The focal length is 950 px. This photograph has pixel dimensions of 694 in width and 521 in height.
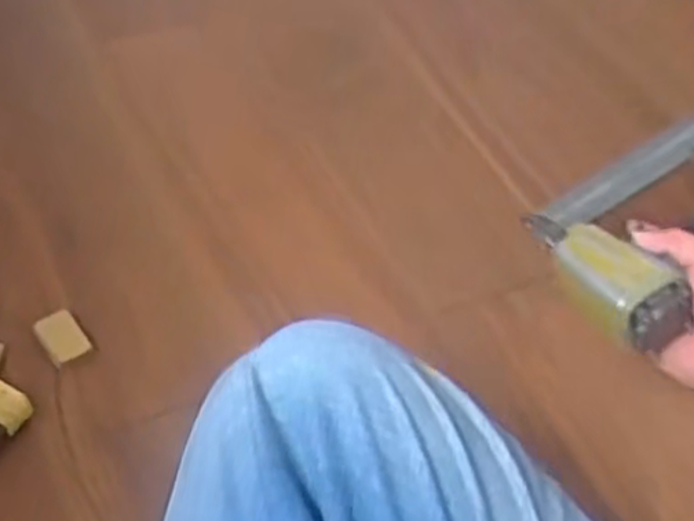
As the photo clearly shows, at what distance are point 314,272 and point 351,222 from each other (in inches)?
2.45

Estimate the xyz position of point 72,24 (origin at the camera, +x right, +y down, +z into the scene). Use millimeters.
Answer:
(-304, -261, 1024)

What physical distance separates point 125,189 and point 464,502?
0.455m

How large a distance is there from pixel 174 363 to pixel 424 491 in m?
0.327

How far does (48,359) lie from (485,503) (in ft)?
1.292

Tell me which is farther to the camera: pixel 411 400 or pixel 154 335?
pixel 154 335

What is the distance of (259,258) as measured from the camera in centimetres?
84.2

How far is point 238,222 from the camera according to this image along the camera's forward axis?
84.1cm

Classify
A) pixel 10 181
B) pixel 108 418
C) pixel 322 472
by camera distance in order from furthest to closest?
pixel 10 181 → pixel 108 418 → pixel 322 472

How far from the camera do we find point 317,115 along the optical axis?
3.877 feet

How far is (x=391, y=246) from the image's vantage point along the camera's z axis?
0.875m

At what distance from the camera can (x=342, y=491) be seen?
463 millimetres

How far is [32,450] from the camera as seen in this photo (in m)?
0.684

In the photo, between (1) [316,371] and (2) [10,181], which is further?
(2) [10,181]

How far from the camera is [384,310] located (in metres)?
0.835

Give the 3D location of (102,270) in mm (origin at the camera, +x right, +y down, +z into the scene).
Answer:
(-205, 9, 783)

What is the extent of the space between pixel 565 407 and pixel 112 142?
443 mm

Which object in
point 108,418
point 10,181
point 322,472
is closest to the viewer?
point 322,472

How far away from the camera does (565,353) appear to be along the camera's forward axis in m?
0.800

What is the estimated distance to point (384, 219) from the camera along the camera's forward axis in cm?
88.5

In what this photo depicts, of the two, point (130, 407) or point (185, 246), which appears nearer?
point (130, 407)

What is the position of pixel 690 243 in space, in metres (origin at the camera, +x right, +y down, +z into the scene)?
(0.247, -0.013, 0.704)

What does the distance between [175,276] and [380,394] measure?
362 millimetres
